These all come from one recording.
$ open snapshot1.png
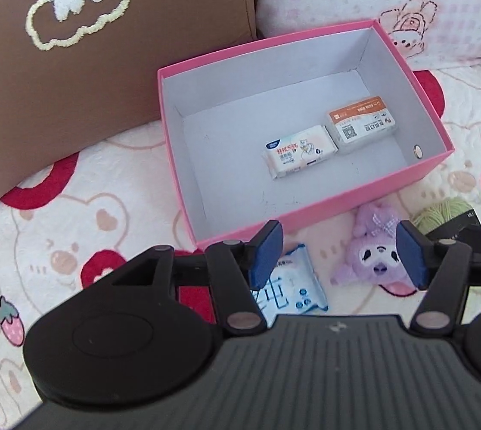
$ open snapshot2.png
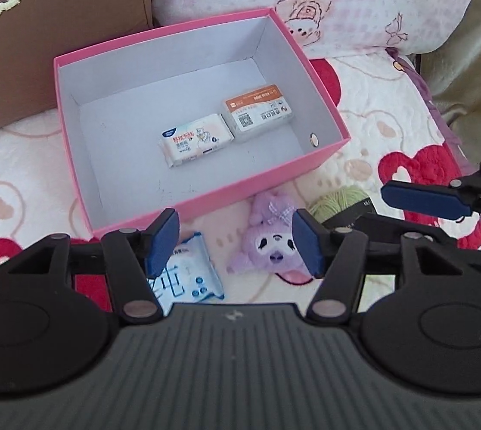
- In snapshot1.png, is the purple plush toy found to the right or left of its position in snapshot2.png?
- right
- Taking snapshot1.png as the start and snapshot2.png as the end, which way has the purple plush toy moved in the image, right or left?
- left
